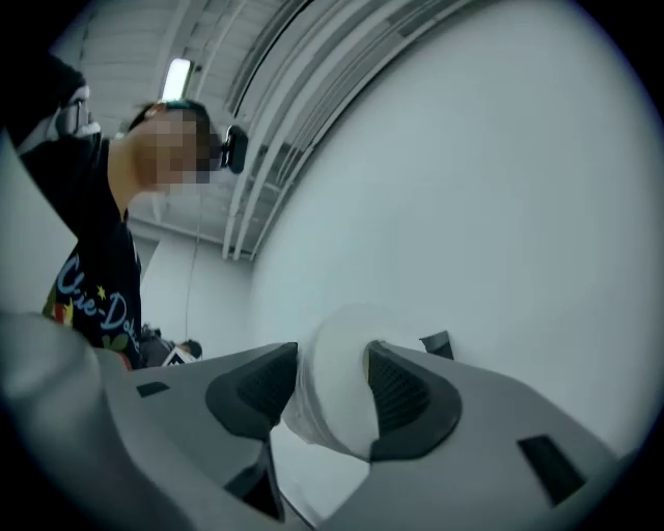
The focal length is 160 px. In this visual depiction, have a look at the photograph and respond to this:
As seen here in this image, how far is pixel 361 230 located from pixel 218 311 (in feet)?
6.781

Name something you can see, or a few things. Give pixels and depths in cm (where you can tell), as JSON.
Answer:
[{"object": "holder", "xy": [439, 343], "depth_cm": 19.0}, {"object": "roll", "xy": [330, 392]}]

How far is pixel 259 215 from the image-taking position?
76.93 inches

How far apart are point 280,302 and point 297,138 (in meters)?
1.317

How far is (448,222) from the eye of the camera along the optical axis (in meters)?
0.279

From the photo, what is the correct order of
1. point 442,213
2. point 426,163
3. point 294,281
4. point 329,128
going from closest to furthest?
point 442,213, point 426,163, point 294,281, point 329,128

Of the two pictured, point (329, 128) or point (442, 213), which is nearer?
point (442, 213)

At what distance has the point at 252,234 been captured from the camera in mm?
2177

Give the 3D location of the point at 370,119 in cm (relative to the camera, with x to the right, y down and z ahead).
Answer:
(19.4, -75.1, 63.3)

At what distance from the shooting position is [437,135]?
32.3 cm

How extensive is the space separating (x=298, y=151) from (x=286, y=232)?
752mm

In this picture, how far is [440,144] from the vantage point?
314 mm

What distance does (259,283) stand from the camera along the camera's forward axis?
64.51 inches

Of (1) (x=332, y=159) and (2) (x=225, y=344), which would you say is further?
(2) (x=225, y=344)

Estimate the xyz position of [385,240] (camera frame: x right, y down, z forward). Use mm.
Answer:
(141, -65, 412)

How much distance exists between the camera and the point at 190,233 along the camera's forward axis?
1870mm

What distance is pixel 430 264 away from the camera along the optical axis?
29.6cm

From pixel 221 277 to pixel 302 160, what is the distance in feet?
6.098
